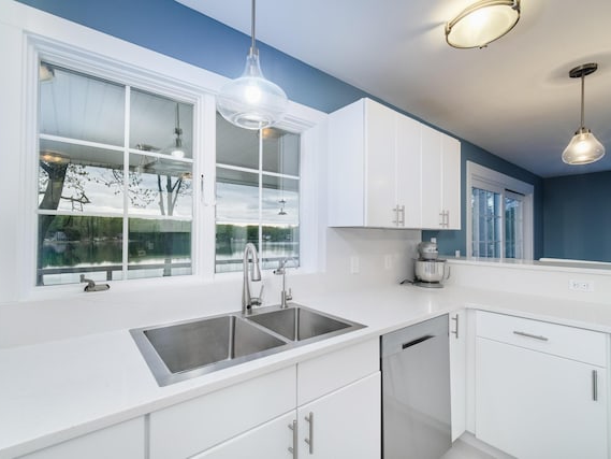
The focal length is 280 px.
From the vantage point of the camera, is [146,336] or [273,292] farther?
[273,292]

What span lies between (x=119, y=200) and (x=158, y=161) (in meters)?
0.27

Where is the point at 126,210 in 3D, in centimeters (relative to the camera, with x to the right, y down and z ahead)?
(-85, -9, 129)

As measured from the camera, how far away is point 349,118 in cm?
183

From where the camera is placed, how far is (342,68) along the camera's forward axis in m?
1.99

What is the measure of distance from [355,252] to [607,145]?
3943 mm

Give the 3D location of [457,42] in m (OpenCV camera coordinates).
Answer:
(0.80, -0.99, 1.54)

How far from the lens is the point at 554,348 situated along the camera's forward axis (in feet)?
4.97

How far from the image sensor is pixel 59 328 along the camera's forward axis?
1.05 m

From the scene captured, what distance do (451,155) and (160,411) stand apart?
8.23 ft

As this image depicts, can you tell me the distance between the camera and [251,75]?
112 centimetres

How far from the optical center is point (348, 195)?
1.83m

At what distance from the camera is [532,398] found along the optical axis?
5.21 feet

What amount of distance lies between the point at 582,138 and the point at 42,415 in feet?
10.9

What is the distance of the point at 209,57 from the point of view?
58.3 inches

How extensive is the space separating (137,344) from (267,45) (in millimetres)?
1750

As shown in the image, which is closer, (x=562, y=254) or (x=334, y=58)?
(x=334, y=58)

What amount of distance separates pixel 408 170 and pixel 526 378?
138cm

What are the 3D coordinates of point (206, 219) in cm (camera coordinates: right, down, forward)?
(-53, -5, 147)

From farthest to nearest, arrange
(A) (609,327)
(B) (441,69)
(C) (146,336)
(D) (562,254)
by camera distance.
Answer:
(D) (562,254), (B) (441,69), (A) (609,327), (C) (146,336)

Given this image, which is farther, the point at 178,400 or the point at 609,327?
the point at 609,327

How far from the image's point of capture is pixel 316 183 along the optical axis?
1947mm

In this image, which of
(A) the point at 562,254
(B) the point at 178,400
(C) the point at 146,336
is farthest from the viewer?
(A) the point at 562,254
